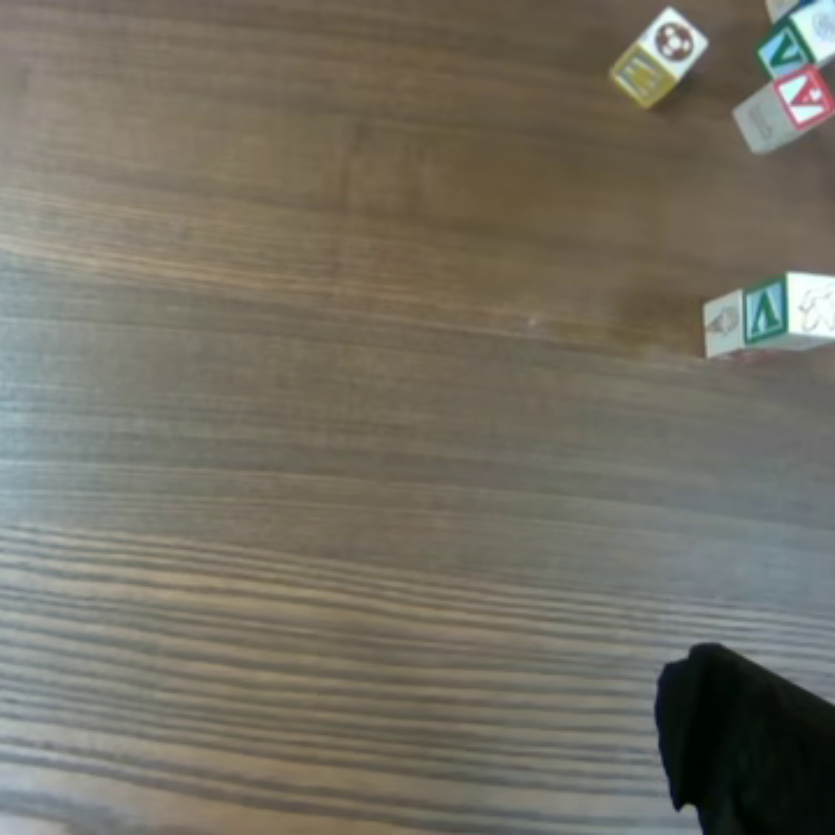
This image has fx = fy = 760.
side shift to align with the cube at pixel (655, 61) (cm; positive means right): 17.2
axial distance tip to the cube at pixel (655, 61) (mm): 357
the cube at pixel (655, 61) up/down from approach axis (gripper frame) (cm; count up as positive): 6.8
